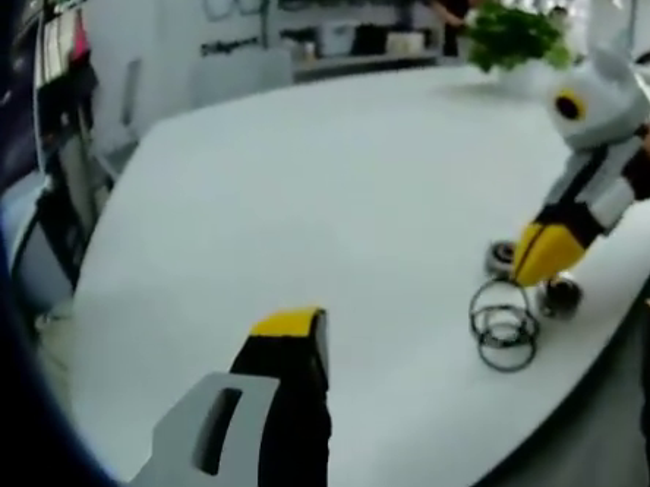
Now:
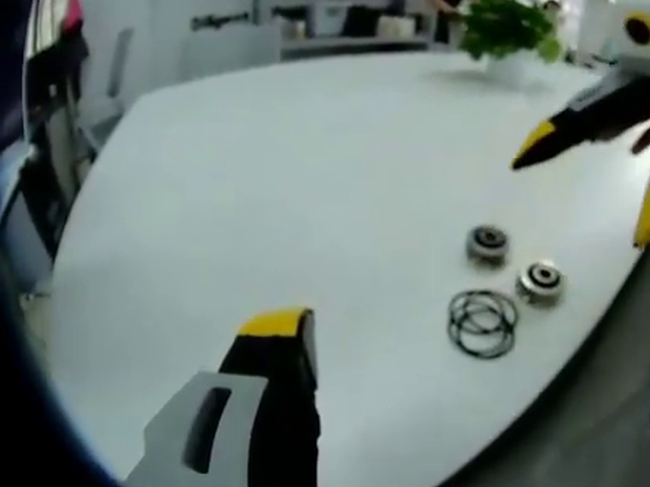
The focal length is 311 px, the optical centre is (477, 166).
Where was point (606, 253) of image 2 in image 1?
[622, 261]
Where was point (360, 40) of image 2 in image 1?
[370, 58]
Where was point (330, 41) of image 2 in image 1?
[340, 61]
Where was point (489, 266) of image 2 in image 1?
[508, 281]
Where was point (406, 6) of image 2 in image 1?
[413, 21]
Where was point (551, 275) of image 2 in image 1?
[569, 287]
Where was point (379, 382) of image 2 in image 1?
[404, 397]
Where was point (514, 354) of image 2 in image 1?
[536, 366]
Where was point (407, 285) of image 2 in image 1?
[428, 303]
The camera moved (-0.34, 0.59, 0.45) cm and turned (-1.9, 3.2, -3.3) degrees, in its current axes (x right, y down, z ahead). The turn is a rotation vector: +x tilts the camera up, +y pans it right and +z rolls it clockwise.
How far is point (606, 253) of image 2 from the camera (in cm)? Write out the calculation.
In image 1: (622, 261)
Lens distortion: too large to triangulate
Depth ≈ 31.2 cm
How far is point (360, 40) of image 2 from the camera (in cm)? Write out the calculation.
In image 1: (370, 58)
Lens distortion: too large to triangulate
Depth ≈ 209.9 cm
